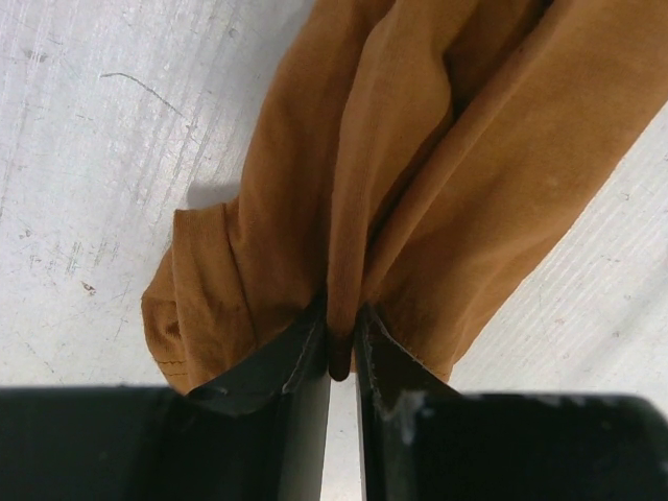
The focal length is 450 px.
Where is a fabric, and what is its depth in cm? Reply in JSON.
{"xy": [459, 110], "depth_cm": 11.4}
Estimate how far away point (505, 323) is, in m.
0.167
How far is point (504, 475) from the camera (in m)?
0.030
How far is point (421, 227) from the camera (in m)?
0.125
